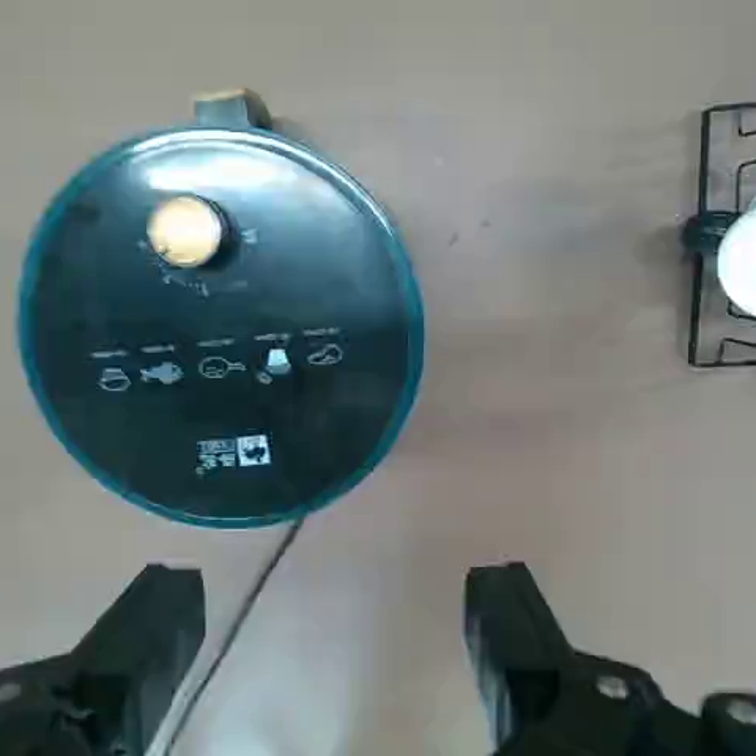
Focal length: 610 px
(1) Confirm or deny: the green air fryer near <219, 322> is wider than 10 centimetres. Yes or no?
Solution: yes
